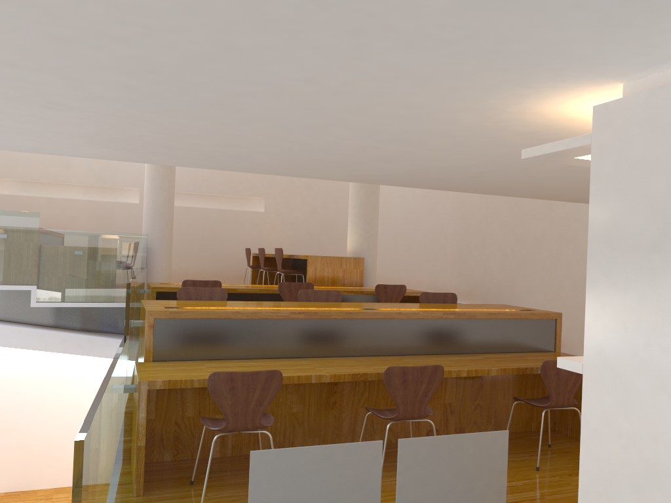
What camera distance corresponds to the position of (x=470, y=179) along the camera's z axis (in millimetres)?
1817

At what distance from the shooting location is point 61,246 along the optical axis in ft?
20.2

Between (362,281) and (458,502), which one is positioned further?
(362,281)

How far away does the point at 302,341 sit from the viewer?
3902 millimetres

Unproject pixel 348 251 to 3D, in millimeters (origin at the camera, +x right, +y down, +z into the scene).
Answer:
(178, -5, 8100)

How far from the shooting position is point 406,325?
4181mm

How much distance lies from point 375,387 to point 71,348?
3763mm

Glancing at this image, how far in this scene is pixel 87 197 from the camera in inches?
389

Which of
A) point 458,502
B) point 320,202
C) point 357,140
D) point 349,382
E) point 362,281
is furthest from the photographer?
point 320,202

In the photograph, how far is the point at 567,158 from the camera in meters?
0.95

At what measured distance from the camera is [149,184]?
828 centimetres

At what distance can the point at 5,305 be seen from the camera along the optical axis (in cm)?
616

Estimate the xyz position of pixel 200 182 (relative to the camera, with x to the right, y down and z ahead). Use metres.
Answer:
(-2.40, -1.23, 10.34)

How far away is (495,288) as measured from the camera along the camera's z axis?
7.80 meters

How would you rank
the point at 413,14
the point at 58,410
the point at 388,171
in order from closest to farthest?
1. the point at 413,14
2. the point at 388,171
3. the point at 58,410

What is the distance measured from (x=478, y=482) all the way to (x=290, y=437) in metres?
1.93

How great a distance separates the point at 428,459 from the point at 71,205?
355 inches

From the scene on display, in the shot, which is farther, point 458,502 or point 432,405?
point 432,405

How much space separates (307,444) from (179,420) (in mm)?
865

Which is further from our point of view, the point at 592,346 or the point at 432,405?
the point at 432,405

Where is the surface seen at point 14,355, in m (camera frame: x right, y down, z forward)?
(-5.21, 1.68, 9.42)

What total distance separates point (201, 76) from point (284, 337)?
3.11 metres

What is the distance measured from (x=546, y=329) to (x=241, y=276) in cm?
689
